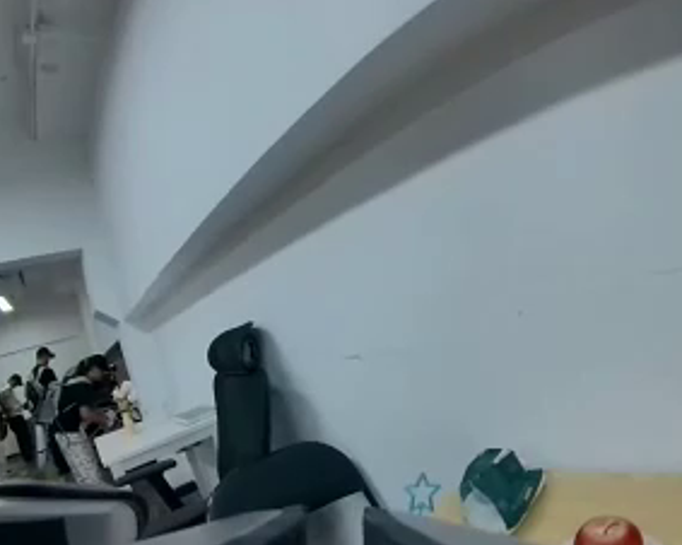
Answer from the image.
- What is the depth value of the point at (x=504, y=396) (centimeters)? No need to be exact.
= 62
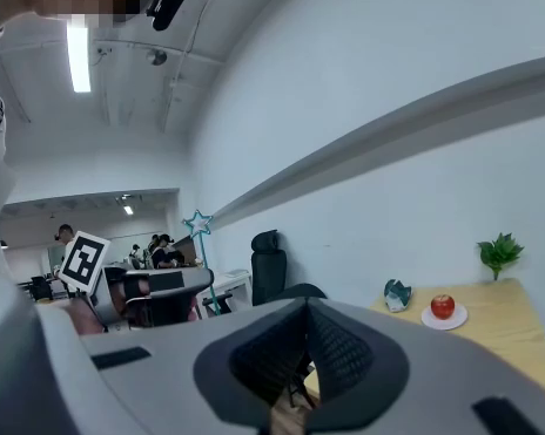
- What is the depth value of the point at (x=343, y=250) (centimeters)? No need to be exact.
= 94
